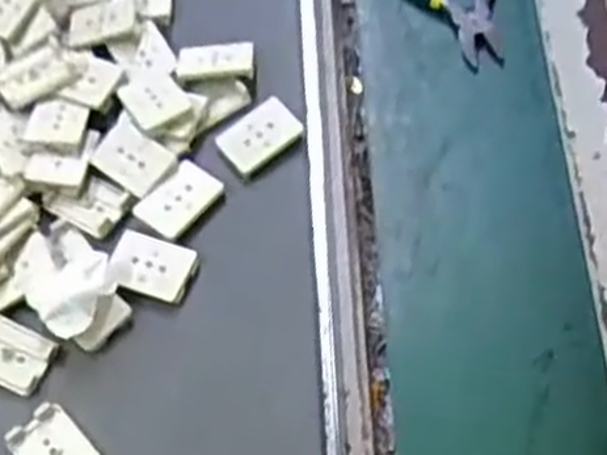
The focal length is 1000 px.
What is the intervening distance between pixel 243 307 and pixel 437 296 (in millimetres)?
94

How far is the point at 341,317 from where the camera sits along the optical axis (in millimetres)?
466

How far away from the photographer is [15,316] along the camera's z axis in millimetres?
462

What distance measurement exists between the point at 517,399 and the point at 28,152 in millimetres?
260

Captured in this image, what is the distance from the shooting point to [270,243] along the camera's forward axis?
1.570 feet

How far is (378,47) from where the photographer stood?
0.563 meters

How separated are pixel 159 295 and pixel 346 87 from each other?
0.562ft

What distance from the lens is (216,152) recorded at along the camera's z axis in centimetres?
49.0

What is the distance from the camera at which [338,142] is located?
0.536m

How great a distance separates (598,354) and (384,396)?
0.102 m

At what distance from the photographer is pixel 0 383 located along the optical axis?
0.452 m

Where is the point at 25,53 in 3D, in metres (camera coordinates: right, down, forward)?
(-0.137, -0.086, 0.527)

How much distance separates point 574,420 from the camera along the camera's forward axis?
0.436 m

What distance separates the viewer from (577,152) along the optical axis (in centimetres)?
50.1

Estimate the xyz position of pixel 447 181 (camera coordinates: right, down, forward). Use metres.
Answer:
(0.074, -0.023, 0.504)

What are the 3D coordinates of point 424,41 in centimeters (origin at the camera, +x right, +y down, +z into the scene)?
(6.7, -10.0, 54.8)

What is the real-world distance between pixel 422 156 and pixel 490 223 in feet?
0.170
